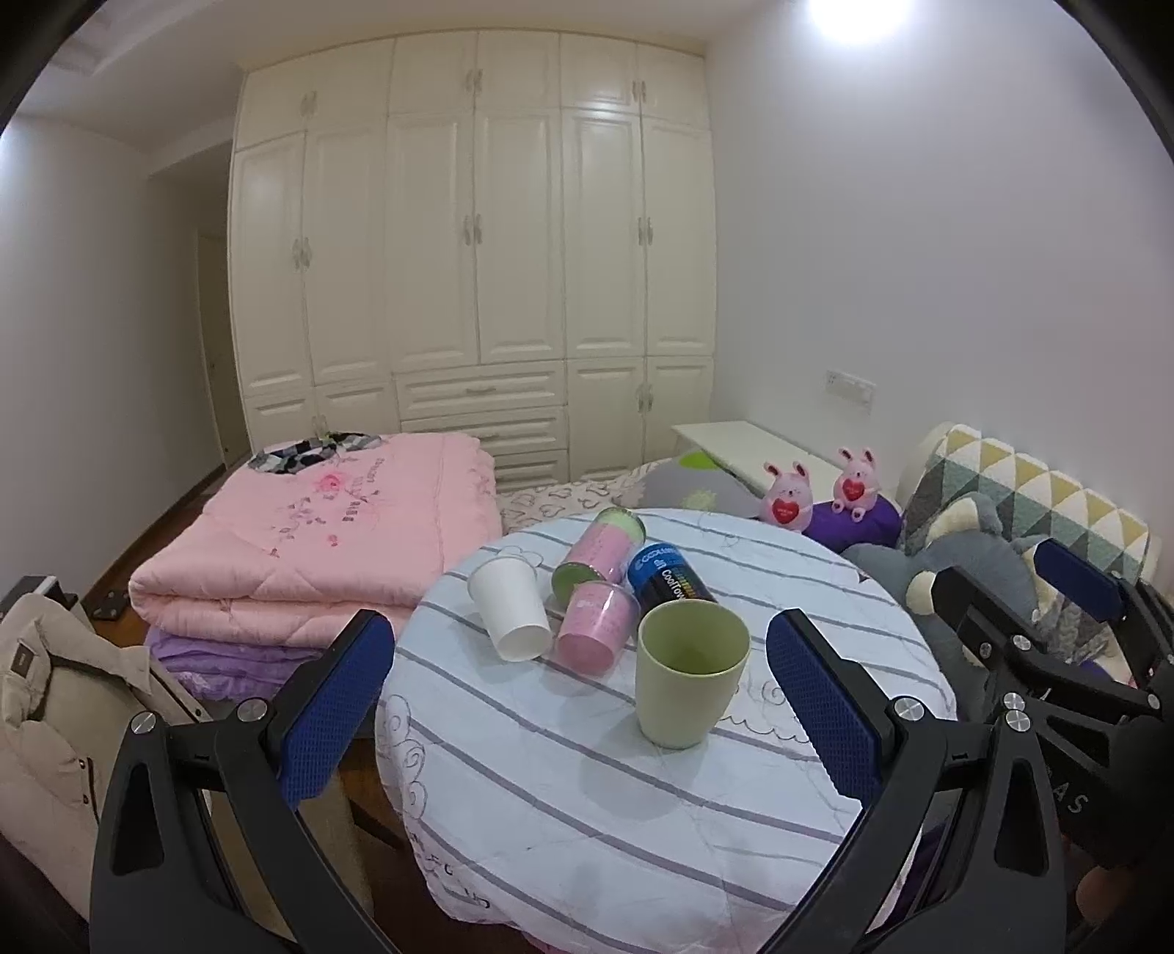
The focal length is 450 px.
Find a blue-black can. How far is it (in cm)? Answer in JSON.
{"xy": [662, 574], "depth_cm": 42.5}
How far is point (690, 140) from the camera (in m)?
1.72
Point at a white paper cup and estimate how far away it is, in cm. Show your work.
Location: (503, 588)
Edge pixels: (481, 618), (540, 598)
Apparent span = √((540 − 481)² + (618 − 598)²) = 62 px
Physical span ≈ 5.7 cm
Distance from the camera = focal length × physical span / apparent span = 450 × 5.7 / 62 = 41.4 cm
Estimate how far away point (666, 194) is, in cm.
182.0
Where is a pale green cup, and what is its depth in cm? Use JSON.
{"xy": [695, 647], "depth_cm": 31.9}
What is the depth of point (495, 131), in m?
1.53
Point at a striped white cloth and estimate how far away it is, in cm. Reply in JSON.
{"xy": [548, 820], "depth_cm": 24.2}
